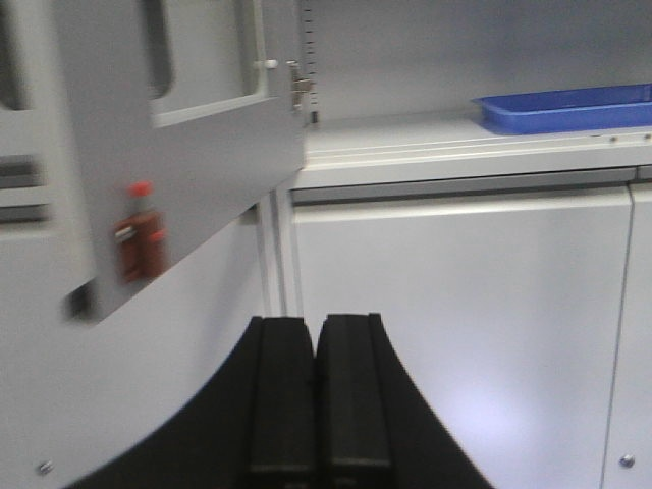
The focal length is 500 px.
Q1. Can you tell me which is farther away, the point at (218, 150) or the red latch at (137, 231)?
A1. The point at (218, 150)

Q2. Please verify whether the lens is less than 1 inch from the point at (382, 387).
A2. No

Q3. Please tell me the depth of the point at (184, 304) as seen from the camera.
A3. ~71.9 centimeters

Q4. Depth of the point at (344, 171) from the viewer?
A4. ~65.9 centimeters

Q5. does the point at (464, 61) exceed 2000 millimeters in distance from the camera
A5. No

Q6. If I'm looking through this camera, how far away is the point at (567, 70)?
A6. ~102.2 centimeters

